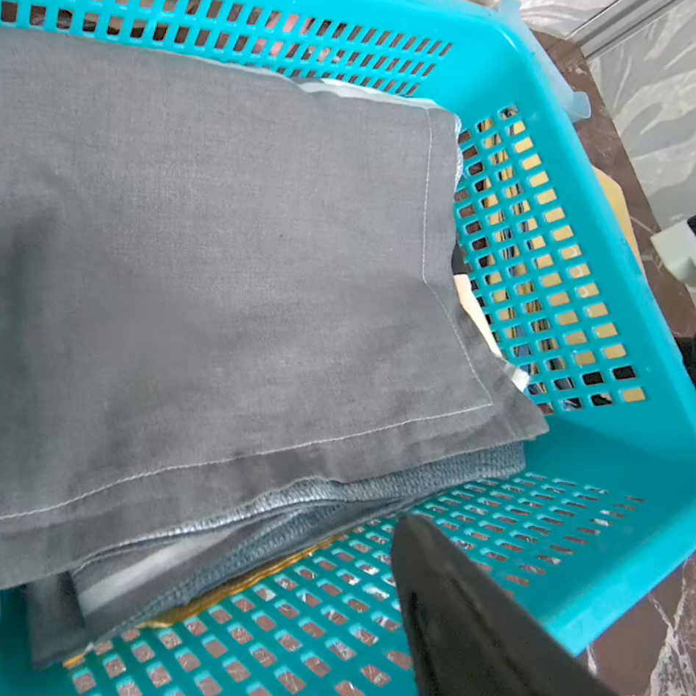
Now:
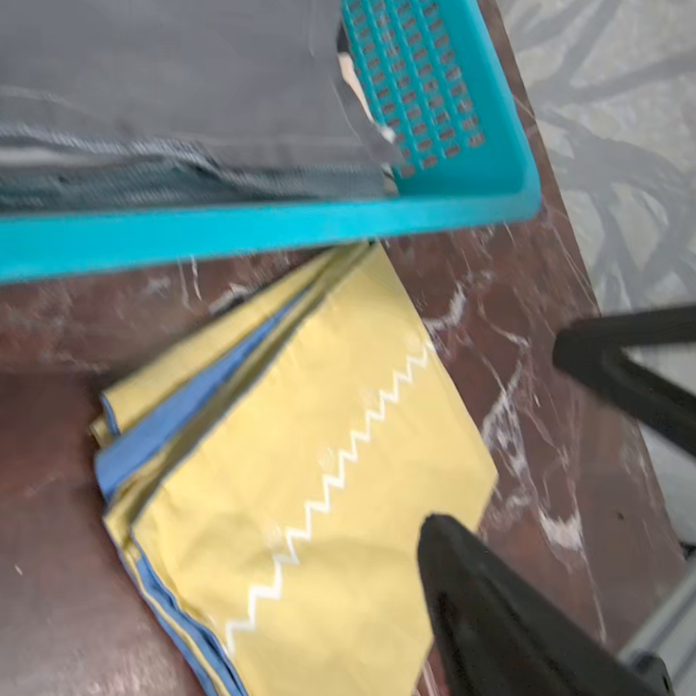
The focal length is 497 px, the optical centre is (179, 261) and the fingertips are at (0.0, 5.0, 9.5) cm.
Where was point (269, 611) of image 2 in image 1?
out of view
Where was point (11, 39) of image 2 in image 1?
[126, 399]
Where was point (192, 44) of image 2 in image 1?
[301, 318]
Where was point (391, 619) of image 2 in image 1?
out of view
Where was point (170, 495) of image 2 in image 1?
out of view
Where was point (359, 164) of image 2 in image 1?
[496, 442]
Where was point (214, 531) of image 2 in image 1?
out of view
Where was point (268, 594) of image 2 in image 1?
out of view
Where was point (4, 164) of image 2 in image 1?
[128, 586]
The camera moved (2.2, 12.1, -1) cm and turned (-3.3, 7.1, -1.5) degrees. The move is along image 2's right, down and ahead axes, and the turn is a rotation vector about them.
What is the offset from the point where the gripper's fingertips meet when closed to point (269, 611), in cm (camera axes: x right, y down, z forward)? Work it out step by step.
Same point in image 1: out of view, so can't triangulate
Depth ≈ 22.1 cm
Right of the camera ≈ 4.0 cm
Down from the camera ≈ 14.6 cm
Offset = (right, down, depth) - fingertips = (4.0, 14.6, 22.1) - (0.0, 5.0, 9.5) = (4.0, 9.6, 12.6) cm
Between the fingers? no
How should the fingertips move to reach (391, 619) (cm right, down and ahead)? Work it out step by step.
Same point in image 1: out of view, so can't triangulate
Depth ≈ 25.8 cm
Right of the camera ≈ 11.0 cm
Down from the camera ≈ 17.5 cm
Offset = (right, down, depth) - fingertips = (11.0, 17.5, 25.8) - (0.0, 5.0, 9.5) = (11.0, 12.5, 16.3) cm
Between the fingers? no
